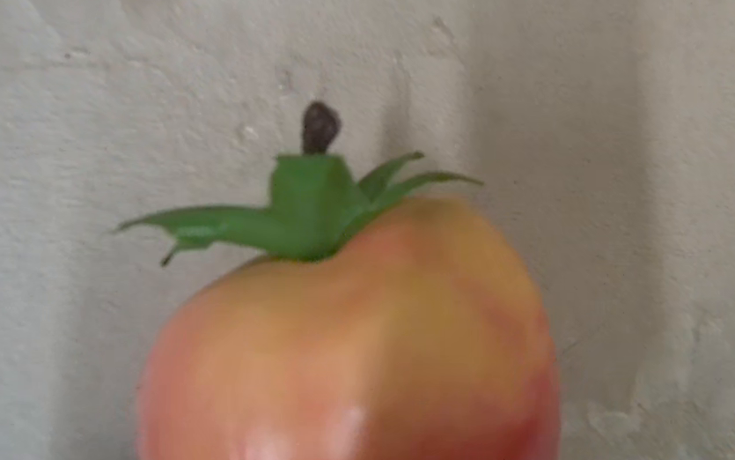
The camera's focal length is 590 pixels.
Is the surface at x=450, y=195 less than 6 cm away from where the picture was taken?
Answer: no
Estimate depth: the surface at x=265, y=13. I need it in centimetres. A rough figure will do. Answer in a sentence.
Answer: By my estimate, the surface at x=265, y=13 is 12 cm from the camera.
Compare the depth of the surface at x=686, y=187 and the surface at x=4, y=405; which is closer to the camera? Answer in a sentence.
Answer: Measured from the camera, the closer of the surface at x=686, y=187 and the surface at x=4, y=405 is the surface at x=4, y=405.
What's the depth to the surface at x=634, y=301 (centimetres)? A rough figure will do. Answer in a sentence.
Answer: The z-distance from the camera to the surface at x=634, y=301 is 14 cm.
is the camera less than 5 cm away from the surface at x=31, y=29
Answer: no
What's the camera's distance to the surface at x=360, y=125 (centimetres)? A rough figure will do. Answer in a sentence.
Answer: Measured from the camera, the surface at x=360, y=125 is 12 cm away.
